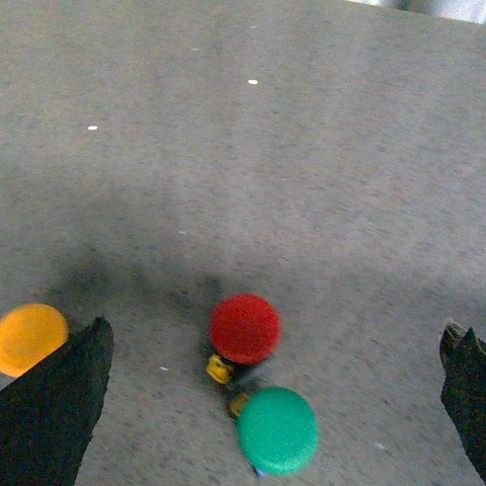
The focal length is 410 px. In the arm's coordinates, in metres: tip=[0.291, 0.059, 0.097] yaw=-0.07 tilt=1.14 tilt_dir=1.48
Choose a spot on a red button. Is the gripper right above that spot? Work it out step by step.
Red button: at (244, 329)
Spot straight below the gripper: (240, 416)
Error right in the image ≈ 0.003 m
Error up in the image ≈ 0.044 m
Image right, in the arm's axes = (cos(yaw), sin(yaw)) = (cos(-0.07), sin(-0.07)) = (0.998, -0.070)
Image up, in the arm's axes = (-sin(yaw), cos(yaw)) = (0.070, 0.998)
Move = error right · image right + error up · image up = 0.003 · (0.998, -0.070) + 0.044 · (0.070, 0.998) = (0.006, 0.044) m
New position = tip + move = (0.291, 0.059) + (0.006, 0.044) = (0.297, 0.103) m
Length of the move = √(0.006² + 0.044²) = 0.044 m
Lined up (within 0.02 m)? 0.044 ≥ 0.02, so no
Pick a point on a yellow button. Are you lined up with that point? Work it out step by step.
Yellow button: at (32, 329)
Spot straight below the gripper: (240, 416)
Error right in the image ≈ -0.109 m
Error up in the image ≈ 0.047 m
Image right, in the arm's axes = (cos(yaw), sin(yaw)) = (cos(-0.07), sin(-0.07)) = (0.998, -0.070)
Image up, in the arm's axes = (-sin(yaw), cos(yaw)) = (0.070, 0.998)
Move = error right · image right + error up · image up = -0.109 · (0.998, -0.070) + 0.047 · (0.070, 0.998) = (-0.105, 0.055) m
New position = tip + move = (0.291, 0.059) + (-0.105, 0.055) = (0.186, 0.114) m
Length of the move = √((-0.105)² + 0.055²) = 0.119 m
Lined up (within 0.02 m)? 0.119 ≥ 0.02, so no
